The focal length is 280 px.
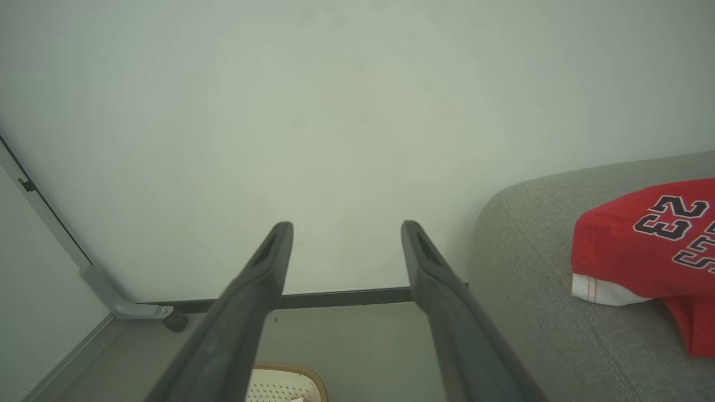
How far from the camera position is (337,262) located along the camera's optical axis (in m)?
0.629

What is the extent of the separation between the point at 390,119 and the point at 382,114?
14 mm

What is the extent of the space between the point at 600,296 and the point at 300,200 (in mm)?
477

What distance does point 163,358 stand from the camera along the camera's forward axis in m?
0.657

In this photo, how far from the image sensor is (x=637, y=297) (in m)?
0.185

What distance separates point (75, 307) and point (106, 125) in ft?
1.617

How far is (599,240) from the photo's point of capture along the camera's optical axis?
0.652ft

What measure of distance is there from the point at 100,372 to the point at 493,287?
95.0cm

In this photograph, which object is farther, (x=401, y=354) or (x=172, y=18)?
(x=401, y=354)

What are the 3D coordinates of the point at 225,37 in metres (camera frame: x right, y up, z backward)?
(-0.212, 0.294, -0.422)

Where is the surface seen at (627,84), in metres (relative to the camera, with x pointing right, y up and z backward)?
(0.387, 0.200, -0.373)

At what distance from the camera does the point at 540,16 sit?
1.158 ft

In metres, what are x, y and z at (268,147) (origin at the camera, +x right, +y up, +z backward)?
(-0.169, 0.142, -0.507)

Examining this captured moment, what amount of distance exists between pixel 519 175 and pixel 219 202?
0.594m

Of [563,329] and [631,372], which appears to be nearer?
[631,372]

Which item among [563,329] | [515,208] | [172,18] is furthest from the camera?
[172,18]

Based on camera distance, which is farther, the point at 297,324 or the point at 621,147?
the point at 297,324

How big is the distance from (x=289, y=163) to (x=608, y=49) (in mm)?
519

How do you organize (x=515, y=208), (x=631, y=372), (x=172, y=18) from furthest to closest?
(x=172, y=18) → (x=515, y=208) → (x=631, y=372)

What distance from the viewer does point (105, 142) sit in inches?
21.46

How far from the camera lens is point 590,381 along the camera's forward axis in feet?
0.640

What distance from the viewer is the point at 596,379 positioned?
0.192 m

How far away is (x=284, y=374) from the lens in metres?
0.440
